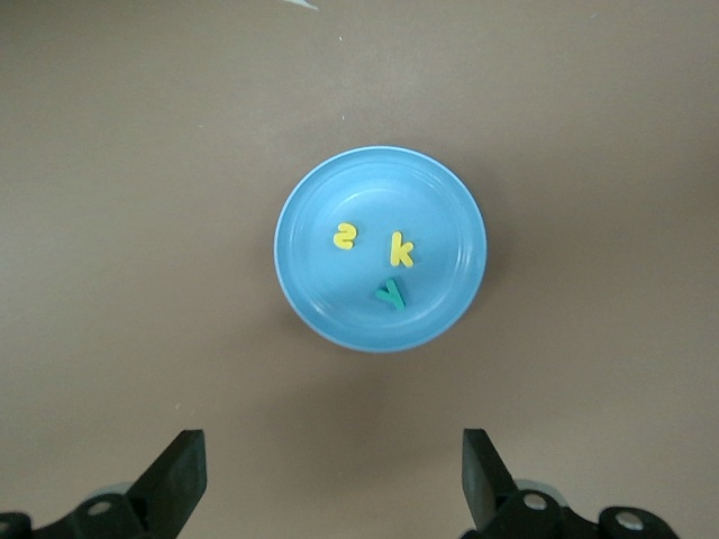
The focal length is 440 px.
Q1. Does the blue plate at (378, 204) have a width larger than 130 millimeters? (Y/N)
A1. Y

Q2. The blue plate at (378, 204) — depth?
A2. 16.2 inches

